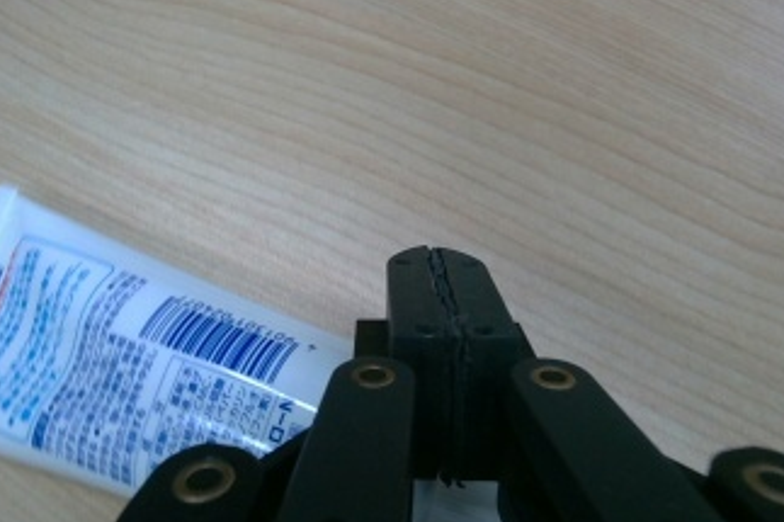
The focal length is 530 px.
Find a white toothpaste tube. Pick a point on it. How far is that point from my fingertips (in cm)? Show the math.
Where the fingertips would meet: pixel (429, 287), depth ≈ 11.2 cm
White toothpaste tube: pixel (83, 360), depth ≈ 12.5 cm
Ahead = object depth - fingertip depth = 12.5 - 11.2 = 1.3 cm
Right of the fingertips ≈ -8.1 cm
Down from the fingertips ≈ 1.8 cm
Straight-line distance = √(ahead² + right² + down²) = √(1.3² + (-8.1)² + 1.8²) = 8.4 cm
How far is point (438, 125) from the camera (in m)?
0.158
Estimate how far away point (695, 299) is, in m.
0.141
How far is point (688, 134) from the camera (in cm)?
15.9
